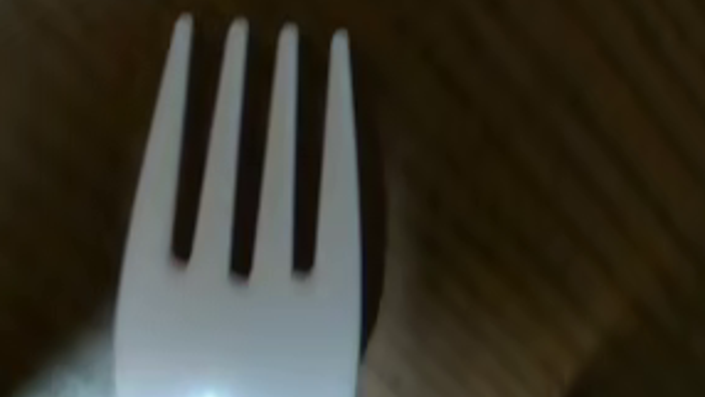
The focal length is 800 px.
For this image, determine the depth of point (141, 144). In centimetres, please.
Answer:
Roughly 8.3 cm.
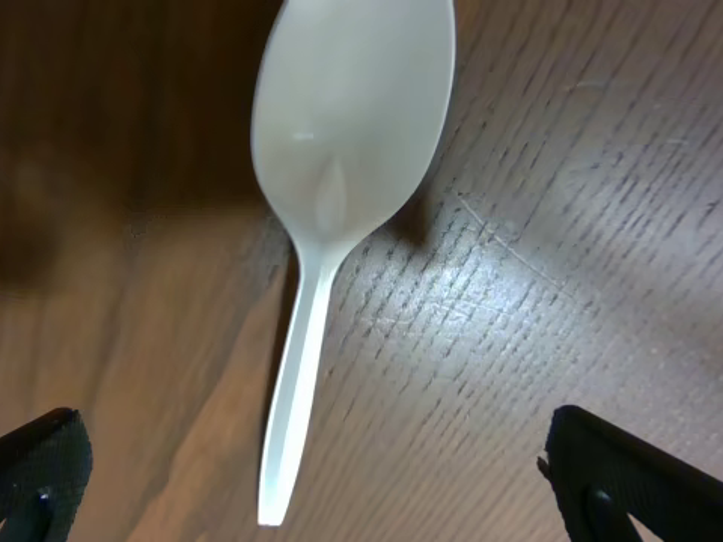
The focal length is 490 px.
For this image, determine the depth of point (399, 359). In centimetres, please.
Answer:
Roughly 13.9 cm.
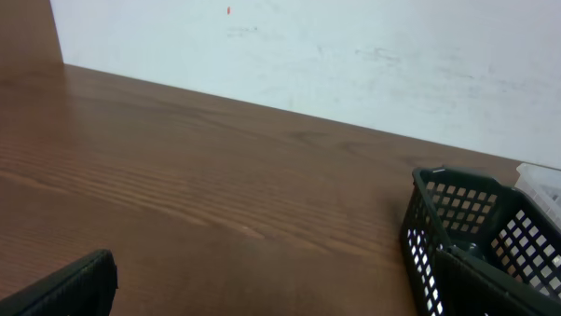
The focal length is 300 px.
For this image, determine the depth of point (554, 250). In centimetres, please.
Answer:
Roughly 26.6 cm.
